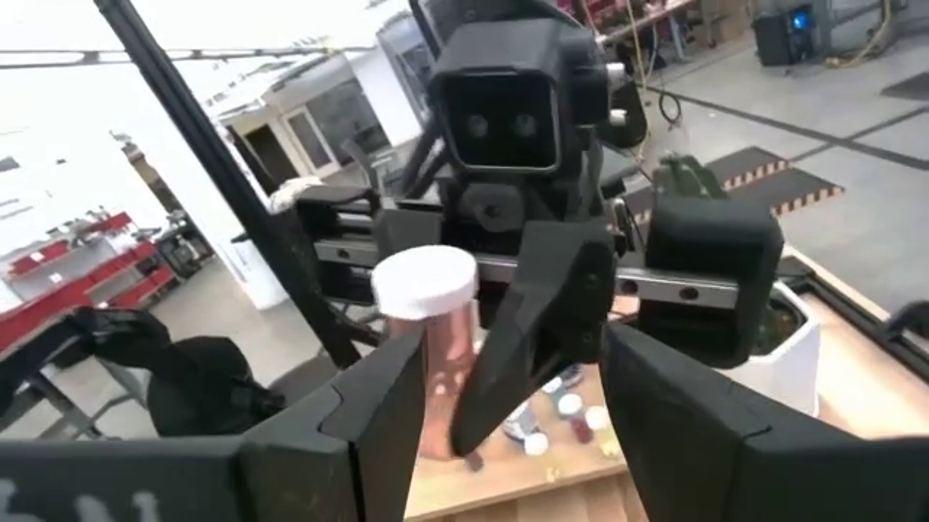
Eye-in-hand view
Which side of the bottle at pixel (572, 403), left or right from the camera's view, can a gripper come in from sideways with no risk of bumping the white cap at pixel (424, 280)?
right
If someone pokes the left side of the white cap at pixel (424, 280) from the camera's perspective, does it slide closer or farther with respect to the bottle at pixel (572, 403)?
closer
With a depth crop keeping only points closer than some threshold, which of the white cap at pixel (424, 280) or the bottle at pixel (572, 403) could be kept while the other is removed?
the white cap
